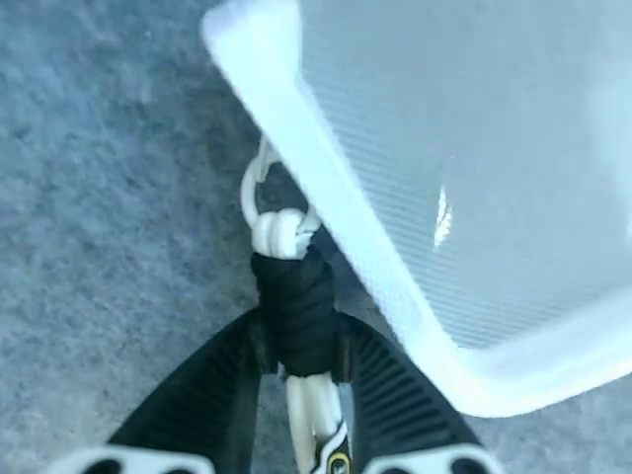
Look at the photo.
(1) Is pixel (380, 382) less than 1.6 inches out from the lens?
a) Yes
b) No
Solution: b
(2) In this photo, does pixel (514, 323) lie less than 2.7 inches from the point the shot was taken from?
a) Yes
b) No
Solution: b
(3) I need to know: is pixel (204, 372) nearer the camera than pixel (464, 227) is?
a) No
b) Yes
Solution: b
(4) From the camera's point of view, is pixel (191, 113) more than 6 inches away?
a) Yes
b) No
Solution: b
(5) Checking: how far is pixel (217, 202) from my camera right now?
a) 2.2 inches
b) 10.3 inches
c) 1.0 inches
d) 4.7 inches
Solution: d
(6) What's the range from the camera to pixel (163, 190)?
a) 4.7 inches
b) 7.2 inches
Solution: a
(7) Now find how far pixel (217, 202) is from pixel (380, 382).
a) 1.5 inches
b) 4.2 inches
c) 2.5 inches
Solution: c
